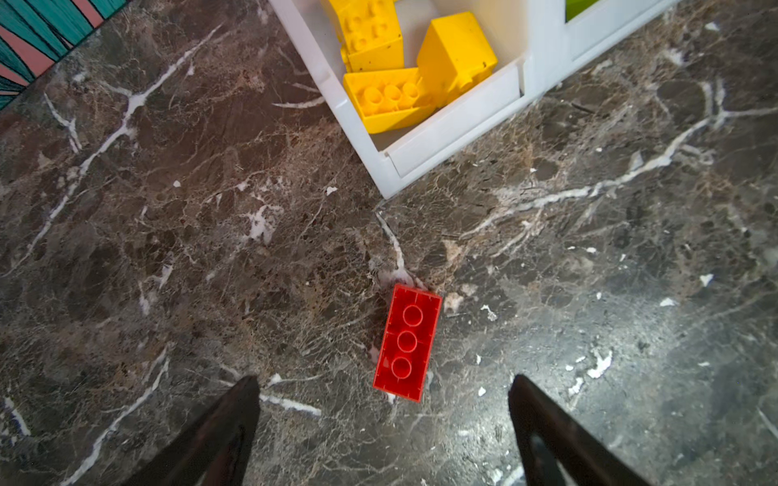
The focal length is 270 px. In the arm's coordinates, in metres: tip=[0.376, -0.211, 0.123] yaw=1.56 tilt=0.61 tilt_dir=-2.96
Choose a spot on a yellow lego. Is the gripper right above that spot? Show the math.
Yellow lego: at (366, 22)
Going straight down, the gripper lands at: (399, 335)
Error right in the image ≈ -0.017 m
Error up in the image ≈ 0.188 m
Image right, in the arm's axes = (cos(yaw), sin(yaw)) = (cos(1.56), sin(1.56)) = (0.011, 1.000)
Image up, in the arm's axes = (-sin(yaw), cos(yaw)) = (-1.000, 0.011)
Move = error right × image right + error up × image up = -0.017 × (0.011, 1.000) + 0.188 × (-1.000, 0.011) = (-0.188, -0.015) m
Goal = tip + move = (0.376, -0.211) + (-0.188, -0.015) = (0.188, -0.226) m
Distance to move = √((-0.188)² + (-0.015)²) = 0.189 m
Lined up (within 0.02 m)? 0.189 ≥ 0.02, so no
